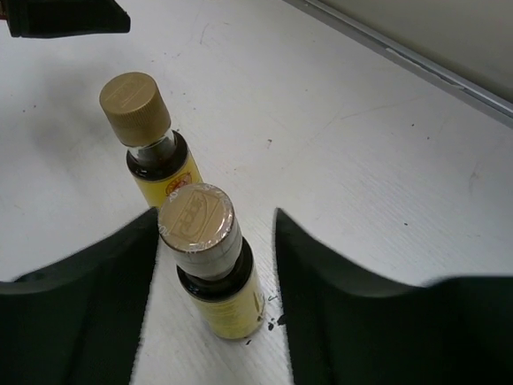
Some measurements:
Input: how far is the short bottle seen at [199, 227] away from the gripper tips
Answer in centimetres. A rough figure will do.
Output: about 3cm
